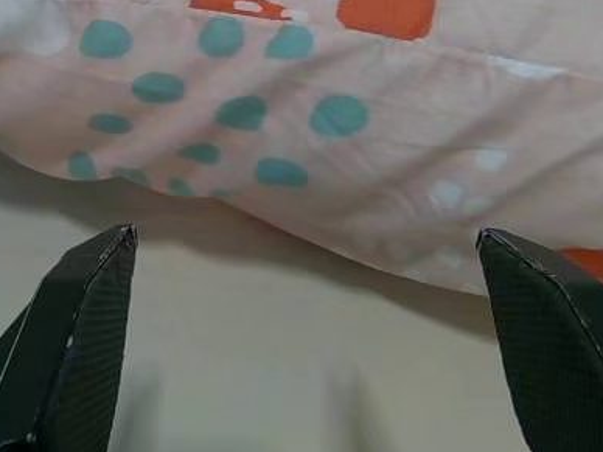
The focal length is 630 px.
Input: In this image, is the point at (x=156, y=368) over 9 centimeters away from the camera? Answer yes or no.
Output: Yes.
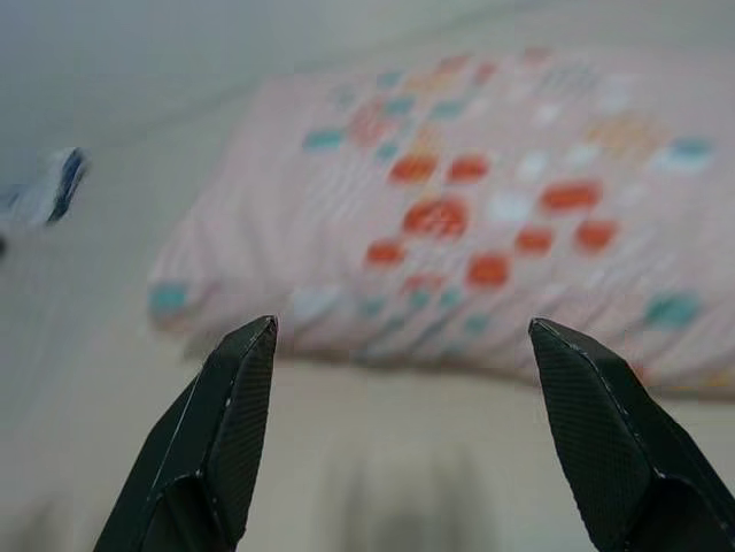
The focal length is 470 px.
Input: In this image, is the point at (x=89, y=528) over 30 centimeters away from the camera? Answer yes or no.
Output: Yes.
